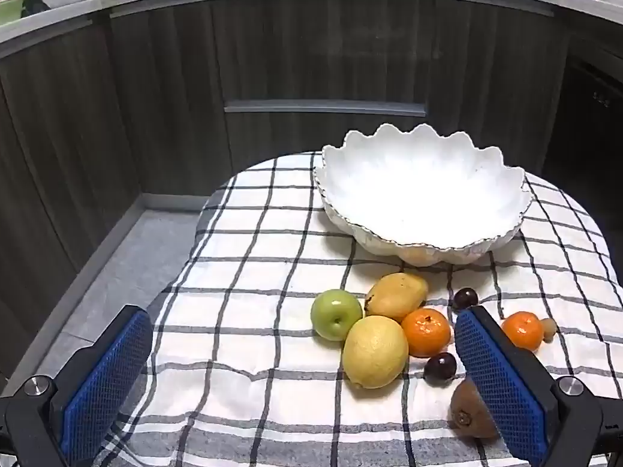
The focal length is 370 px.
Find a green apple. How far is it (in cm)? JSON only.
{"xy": [336, 313], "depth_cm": 31.5}
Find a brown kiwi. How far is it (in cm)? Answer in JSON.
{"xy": [471, 410], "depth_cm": 22.2}
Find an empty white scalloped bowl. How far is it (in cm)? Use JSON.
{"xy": [421, 191], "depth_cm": 52.9}
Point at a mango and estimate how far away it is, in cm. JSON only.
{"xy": [396, 295], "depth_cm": 33.5}
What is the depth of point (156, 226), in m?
1.28
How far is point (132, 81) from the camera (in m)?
1.04
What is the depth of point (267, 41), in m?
0.94
